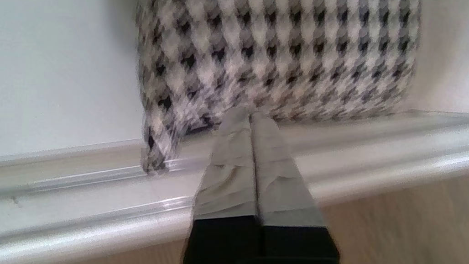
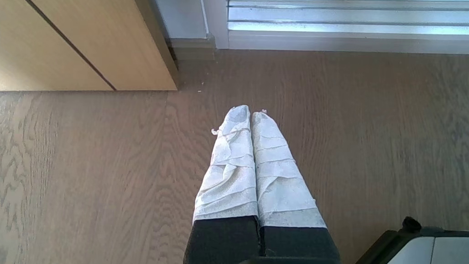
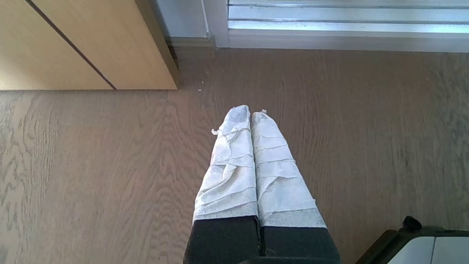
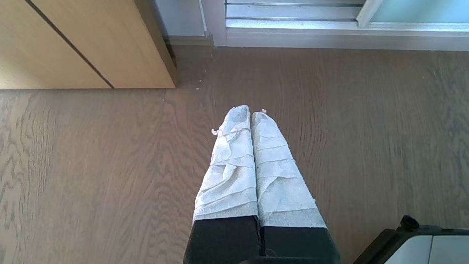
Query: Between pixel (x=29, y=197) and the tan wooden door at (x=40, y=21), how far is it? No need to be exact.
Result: 412 millimetres
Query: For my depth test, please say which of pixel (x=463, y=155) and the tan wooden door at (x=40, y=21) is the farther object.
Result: Pixel (x=463, y=155)
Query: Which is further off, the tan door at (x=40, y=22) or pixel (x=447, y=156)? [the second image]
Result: Pixel (x=447, y=156)
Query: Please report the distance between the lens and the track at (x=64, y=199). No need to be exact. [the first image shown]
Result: 281 millimetres
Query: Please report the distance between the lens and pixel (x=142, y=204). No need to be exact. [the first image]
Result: 306 millimetres
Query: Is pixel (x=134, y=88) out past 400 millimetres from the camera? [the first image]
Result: No
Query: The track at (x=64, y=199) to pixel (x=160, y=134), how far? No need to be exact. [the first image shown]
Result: 151 millimetres
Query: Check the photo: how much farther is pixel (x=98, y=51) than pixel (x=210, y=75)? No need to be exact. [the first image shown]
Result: 88 millimetres
